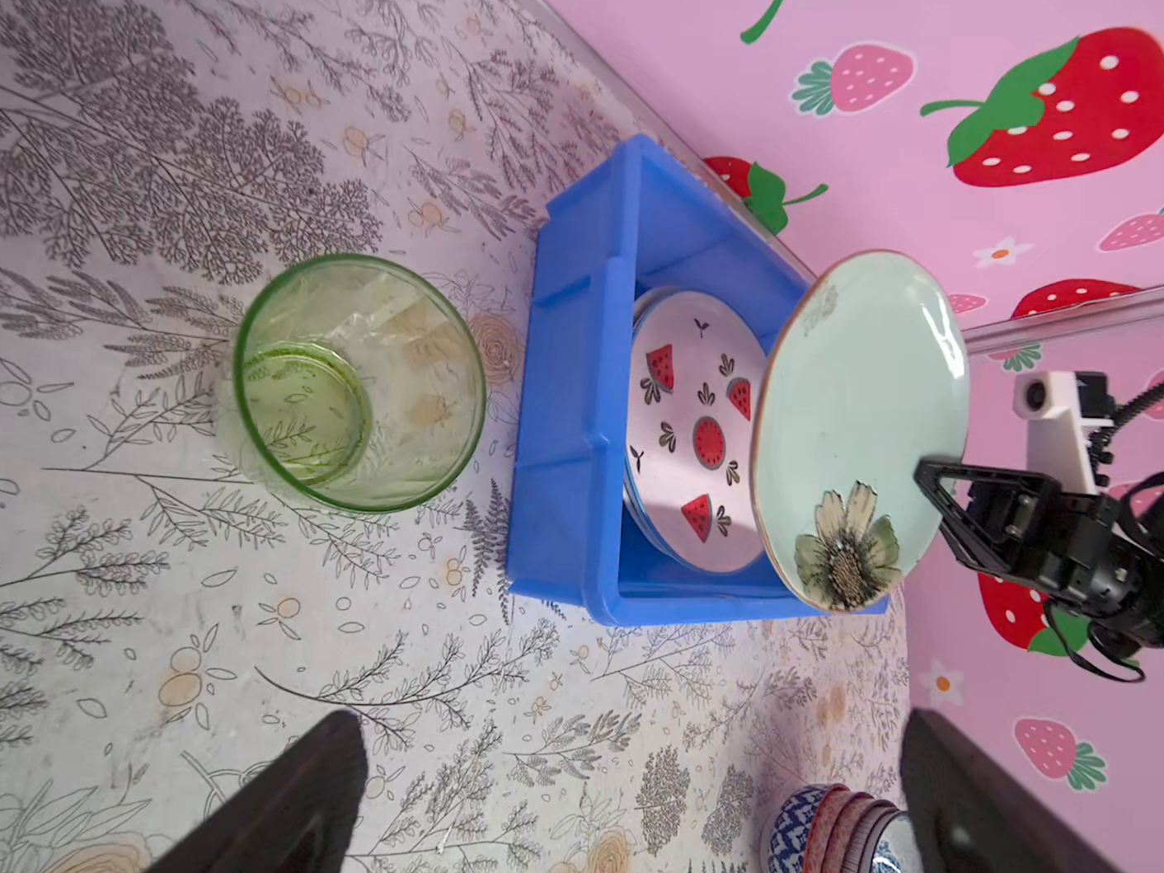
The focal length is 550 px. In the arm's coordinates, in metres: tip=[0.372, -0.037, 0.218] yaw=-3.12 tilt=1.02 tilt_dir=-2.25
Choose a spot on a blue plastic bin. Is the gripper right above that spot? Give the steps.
Blue plastic bin: pixel (613, 256)
Going straight down, the gripper lands at: (271, 643)
Gap right in the picture ≈ 0.101 m
Gap up in the picture ≈ 0.171 m
Picture right, in the arm's axes = (cos(yaw), sin(yaw)) = (cos(-3.12), sin(-3.12)) = (-1.000, -0.022)
Picture up, in the arm's axes = (-sin(yaw), cos(yaw)) = (0.022, -1.000)
Move = gap right × picture right + gap up × picture up = 0.101 × (-1.000, -0.022) + 0.171 × (0.022, -1.000) = (-0.097, -0.173) m
Goal = tip + move = (0.372, -0.037) + (-0.097, -0.173) = (0.275, -0.210) m
Distance to move = √((-0.097)² + (-0.173)²) = 0.198 m
Lined up (within 0.02 m)? 0.198 ≥ 0.02, so no
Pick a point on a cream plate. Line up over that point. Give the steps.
Cream plate: pixel (866, 380)
Going straight down, the gripper lands at: (271, 643)
Gap right in the picture ≈ 0.262 m
Gap up in the picture ≈ 0.133 m
Picture right, in the arm's axes = (cos(yaw), sin(yaw)) = (cos(-3.12), sin(-3.12)) = (-1.000, -0.022)
Picture up, in the arm's axes = (-sin(yaw), cos(yaw)) = (0.022, -1.000)
Move = gap right × picture right + gap up × picture up = 0.262 × (-1.000, -0.022) + 0.133 × (0.022, -1.000) = (-0.259, -0.139) m
Goal = tip + move = (0.372, -0.037) + (-0.259, -0.139) = (0.113, -0.176) m
Distance to move = √((-0.259)² + (-0.139)²) = 0.294 m
Already lined up (within 0.02 m)? 0.294 ≥ 0.02, so no
